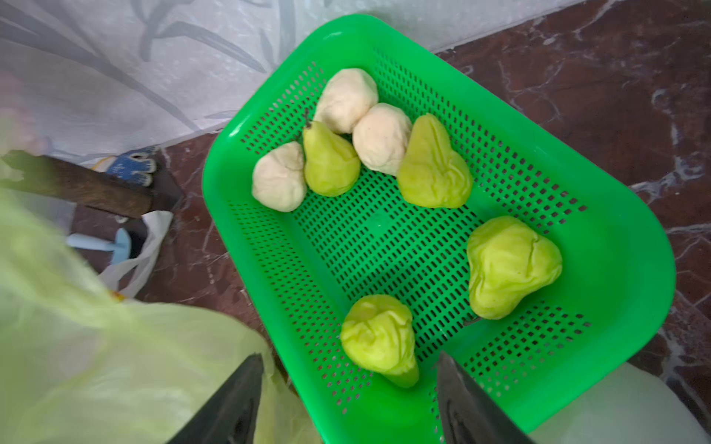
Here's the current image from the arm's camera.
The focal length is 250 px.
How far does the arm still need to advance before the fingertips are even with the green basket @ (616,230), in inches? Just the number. 3
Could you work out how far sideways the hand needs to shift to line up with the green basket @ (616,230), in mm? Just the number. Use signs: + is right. +175
